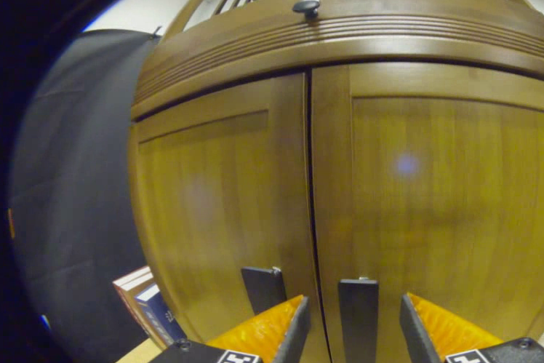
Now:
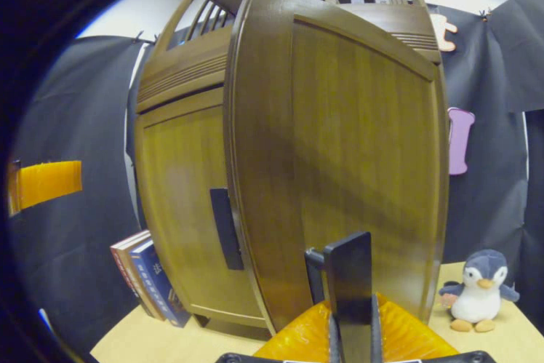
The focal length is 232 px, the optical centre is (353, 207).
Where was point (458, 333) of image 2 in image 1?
hidden
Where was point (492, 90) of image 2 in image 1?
hidden
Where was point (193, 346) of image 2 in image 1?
hidden
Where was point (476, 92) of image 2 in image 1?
hidden
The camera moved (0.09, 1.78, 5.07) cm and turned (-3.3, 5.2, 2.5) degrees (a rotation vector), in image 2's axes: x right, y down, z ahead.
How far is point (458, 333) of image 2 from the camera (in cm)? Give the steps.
In image 1: hidden, so can't triangulate
Depth ≈ 45.2 cm
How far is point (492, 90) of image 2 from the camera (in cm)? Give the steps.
In image 1: hidden, so can't triangulate
Depth ≈ 83.0 cm
